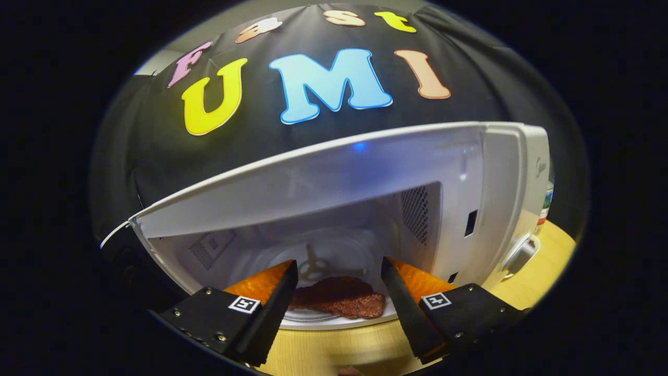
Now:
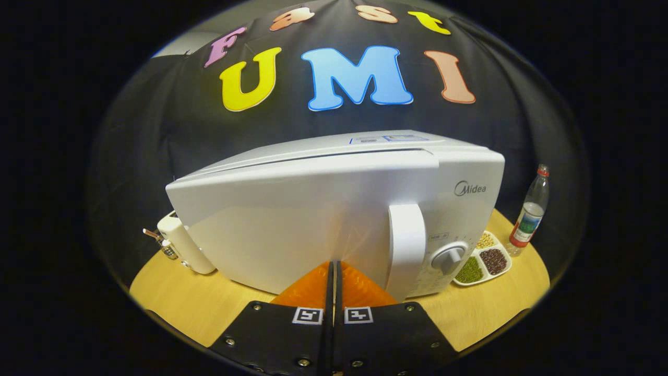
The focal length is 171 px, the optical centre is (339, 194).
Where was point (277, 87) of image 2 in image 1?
[243, 103]
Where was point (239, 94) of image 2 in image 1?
[202, 114]
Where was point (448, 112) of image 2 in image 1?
[428, 109]
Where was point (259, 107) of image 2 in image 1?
[225, 127]
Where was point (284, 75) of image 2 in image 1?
[251, 88]
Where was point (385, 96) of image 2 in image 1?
[364, 99]
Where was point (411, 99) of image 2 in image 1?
[390, 100]
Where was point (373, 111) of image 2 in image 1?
[352, 117]
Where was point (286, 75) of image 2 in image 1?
[252, 87]
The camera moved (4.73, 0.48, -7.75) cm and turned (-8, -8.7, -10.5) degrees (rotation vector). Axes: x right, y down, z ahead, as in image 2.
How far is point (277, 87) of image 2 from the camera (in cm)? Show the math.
In image 1: (243, 103)
Lens distortion: too large to triangulate
Estimated depth ≈ 44.7 cm
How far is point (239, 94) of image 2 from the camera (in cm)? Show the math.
In image 1: (202, 114)
Lens distortion: too large to triangulate
Estimated depth ≈ 45.6 cm
